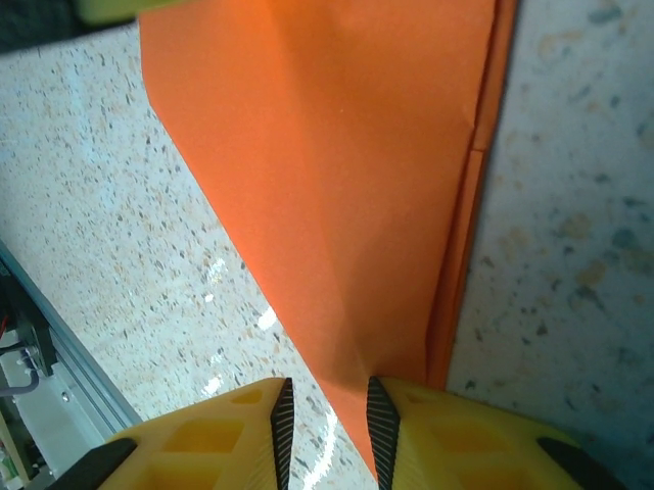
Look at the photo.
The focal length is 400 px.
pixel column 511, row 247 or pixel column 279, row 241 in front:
Pixel column 511, row 247
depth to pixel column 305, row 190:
8.6 cm
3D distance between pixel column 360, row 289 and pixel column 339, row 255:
0.8 cm
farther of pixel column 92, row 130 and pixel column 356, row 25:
Pixel column 92, row 130
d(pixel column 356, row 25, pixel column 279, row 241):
5.0 cm
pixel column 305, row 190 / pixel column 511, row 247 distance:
4.3 cm
